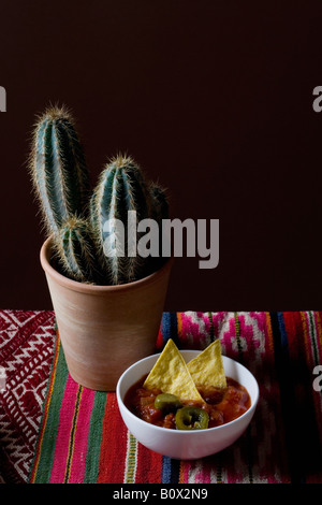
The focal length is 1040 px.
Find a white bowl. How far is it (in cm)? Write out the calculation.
Location: (186, 437)
Edges: (121, 415), (252, 415)
Apparent size = 252 - 121 = 131 px
Real size ≈ 12.2 cm
Depth = focal length * real size / apparent size = 1040 * 12.2 / 131 = 96.9 cm
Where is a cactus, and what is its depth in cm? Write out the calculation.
Location: (92, 208)
Edges: (41, 116), (131, 279)
Apparent size = sqrt((131 - 41)^2 + (279 - 116)^2) = 186 px
Real size ≈ 18.7 cm
Depth = focal length * real size / apparent size = 1040 * 18.7 / 186 = 104.6 cm
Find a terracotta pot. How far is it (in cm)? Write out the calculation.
Location: (105, 322)
Edges: (53, 305), (156, 337)
Apparent size = sqrt((156 - 53)^2 + (337 - 305)^2) = 108 px
Real size ≈ 11.0 cm
Depth = focal length * real size / apparent size = 1040 * 11.0 / 108 = 105.9 cm
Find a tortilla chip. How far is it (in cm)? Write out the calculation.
Location: (172, 375)
Edges: (160, 355), (188, 399)
Apparent size = sqrt((188 - 160)^2 + (399 - 355)^2) = 52 px
Real size ≈ 5.1 cm
Depth = focal length * real size / apparent size = 1040 * 5.1 / 52 = 102.0 cm
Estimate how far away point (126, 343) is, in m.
1.073
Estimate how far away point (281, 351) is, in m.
1.139
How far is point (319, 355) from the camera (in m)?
1.134
